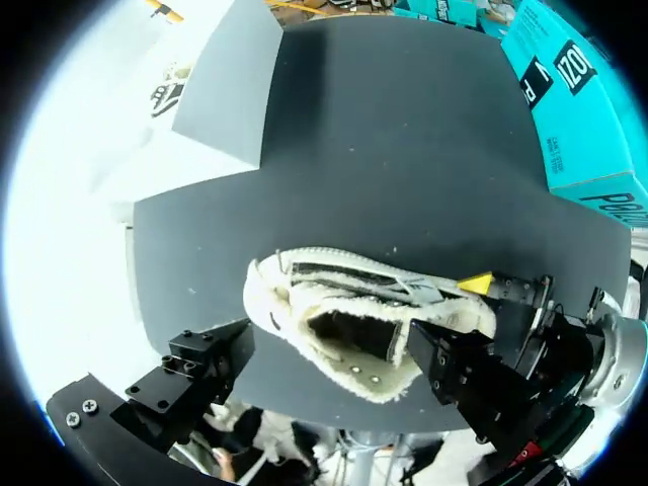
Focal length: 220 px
farther target (point (396, 351), point (346, 163)): point (346, 163)
point (444, 203) z-depth: 205 millimetres
farther from viewpoint point (484, 191) vs point (226, 235): point (226, 235)
point (365, 180) depth (from camera): 224 millimetres
point (319, 265) to point (444, 203) dist: 151 millimetres
